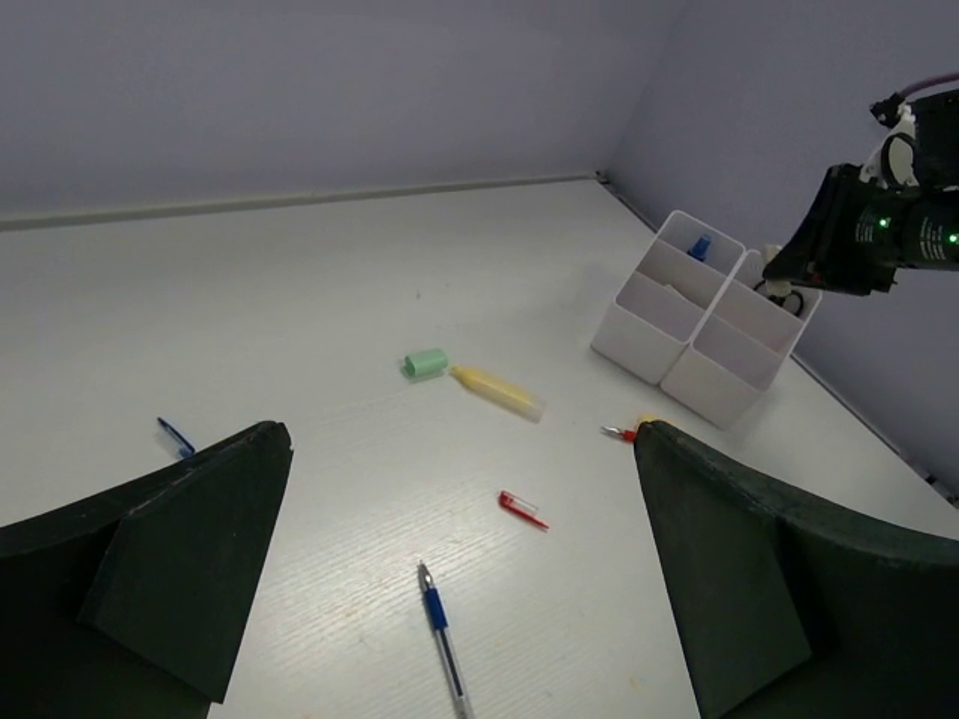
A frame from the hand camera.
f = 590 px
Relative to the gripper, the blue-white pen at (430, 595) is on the left.
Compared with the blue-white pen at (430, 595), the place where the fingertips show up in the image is higher.
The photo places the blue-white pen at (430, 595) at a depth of 43.1 cm.
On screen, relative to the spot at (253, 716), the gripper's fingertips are higher.
